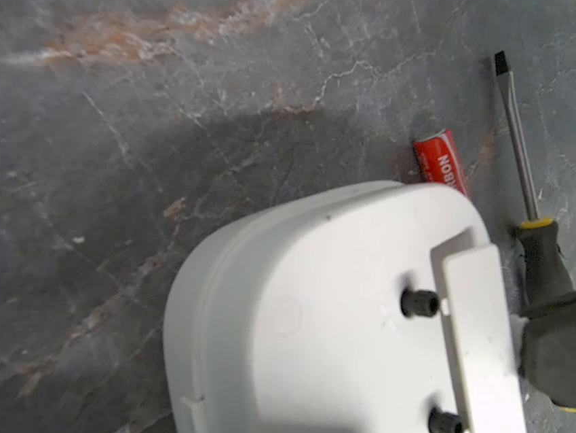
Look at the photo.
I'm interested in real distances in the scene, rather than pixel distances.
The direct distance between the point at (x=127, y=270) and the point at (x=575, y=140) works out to 10.5 inches.
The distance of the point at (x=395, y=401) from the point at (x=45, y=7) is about 4.4 inches.
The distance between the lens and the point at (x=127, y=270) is 4.2 inches.
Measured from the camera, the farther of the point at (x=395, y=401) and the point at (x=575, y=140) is the point at (x=575, y=140).
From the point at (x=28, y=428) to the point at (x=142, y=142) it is 2.5 inches.
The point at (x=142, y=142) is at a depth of 4.3 inches.
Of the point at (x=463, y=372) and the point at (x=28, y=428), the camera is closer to the point at (x=28, y=428).
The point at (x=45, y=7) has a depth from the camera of 3.9 inches.
